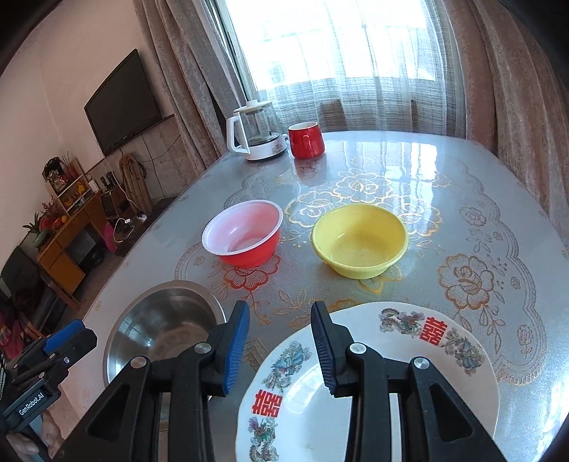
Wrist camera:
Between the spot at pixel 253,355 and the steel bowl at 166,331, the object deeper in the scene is the steel bowl at 166,331.
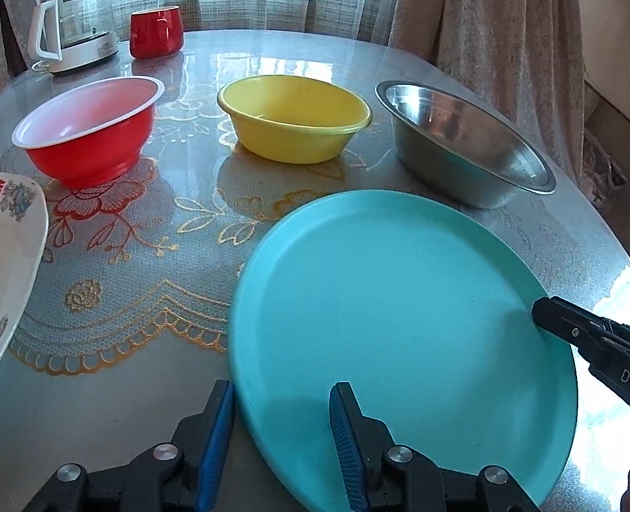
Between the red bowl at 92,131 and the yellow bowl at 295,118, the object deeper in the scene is the yellow bowl.
